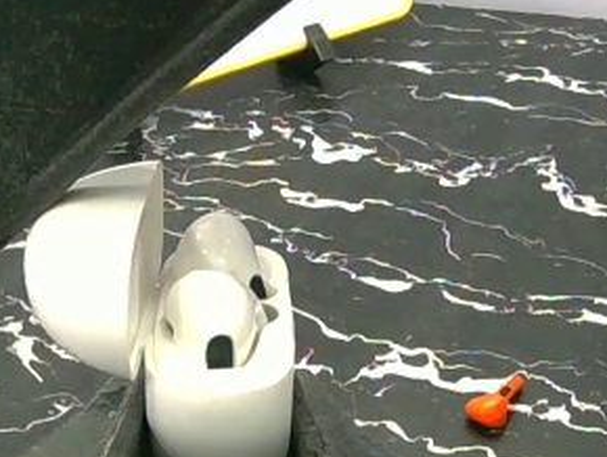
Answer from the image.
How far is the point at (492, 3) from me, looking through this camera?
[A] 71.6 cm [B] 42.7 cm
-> A
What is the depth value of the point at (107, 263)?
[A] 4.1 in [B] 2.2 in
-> A
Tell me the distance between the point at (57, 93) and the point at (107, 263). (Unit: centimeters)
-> 2.2 cm
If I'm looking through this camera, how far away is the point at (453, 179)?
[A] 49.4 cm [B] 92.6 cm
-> A
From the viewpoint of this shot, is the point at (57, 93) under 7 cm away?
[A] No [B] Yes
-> A
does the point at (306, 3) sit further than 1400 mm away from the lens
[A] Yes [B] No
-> B
